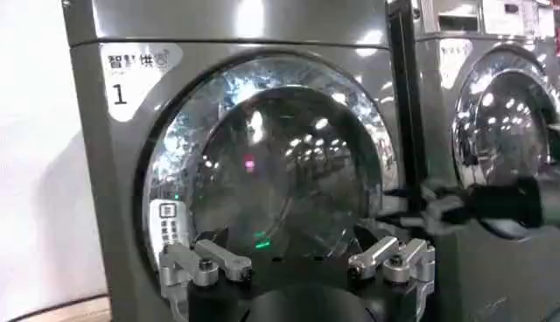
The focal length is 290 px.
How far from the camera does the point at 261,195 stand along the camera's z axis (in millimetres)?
591

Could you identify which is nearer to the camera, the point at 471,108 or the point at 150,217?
the point at 150,217

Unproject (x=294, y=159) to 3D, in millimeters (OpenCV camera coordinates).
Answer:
(29, -11, 614)

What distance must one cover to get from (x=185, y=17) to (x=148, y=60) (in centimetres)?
9.9

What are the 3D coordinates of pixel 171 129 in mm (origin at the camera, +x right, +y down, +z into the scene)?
(-188, -60, 495)

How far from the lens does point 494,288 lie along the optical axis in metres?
0.754

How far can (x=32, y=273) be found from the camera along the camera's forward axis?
3.520 feet

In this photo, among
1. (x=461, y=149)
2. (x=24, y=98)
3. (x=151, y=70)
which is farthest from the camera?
(x=24, y=98)

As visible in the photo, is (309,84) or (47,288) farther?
(47,288)

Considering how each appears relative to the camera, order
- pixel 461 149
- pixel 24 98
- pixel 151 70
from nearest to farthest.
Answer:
pixel 151 70, pixel 461 149, pixel 24 98

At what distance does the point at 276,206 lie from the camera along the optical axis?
1.980 feet

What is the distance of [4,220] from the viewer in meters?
1.043

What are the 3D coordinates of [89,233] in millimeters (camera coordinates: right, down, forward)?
(-763, 273, 1144)

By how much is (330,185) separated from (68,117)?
1069mm

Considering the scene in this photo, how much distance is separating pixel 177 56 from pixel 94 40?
0.123m

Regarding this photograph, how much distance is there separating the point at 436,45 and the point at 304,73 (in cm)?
38.8

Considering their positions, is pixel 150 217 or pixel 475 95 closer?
pixel 150 217

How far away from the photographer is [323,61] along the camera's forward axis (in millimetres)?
587

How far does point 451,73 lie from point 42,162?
4.598 ft

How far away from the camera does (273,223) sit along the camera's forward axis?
603mm

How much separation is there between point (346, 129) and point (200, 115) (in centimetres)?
30.7

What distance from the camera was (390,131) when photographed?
66.8 cm

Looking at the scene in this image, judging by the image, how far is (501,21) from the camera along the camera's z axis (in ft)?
2.681
